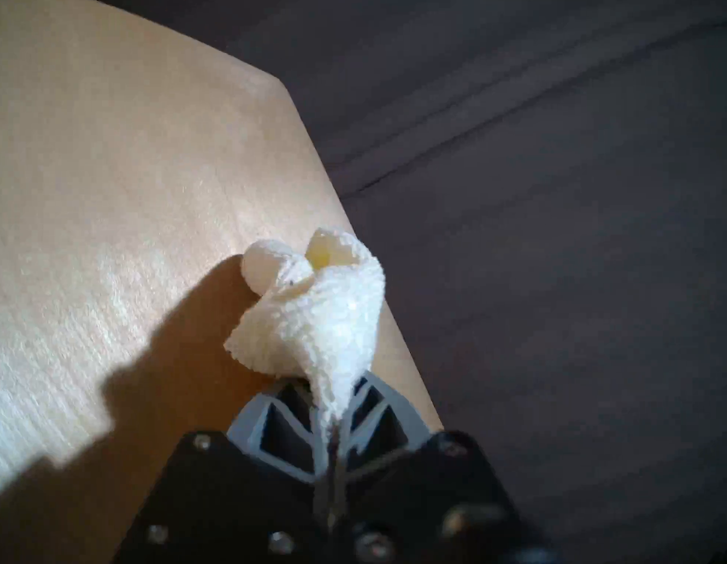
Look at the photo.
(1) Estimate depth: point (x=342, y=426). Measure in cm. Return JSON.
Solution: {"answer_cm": 9.6}
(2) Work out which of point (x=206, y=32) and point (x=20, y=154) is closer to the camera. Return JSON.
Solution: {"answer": "point (x=20, y=154)"}
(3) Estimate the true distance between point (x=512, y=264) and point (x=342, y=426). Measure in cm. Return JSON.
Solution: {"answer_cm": 90.0}
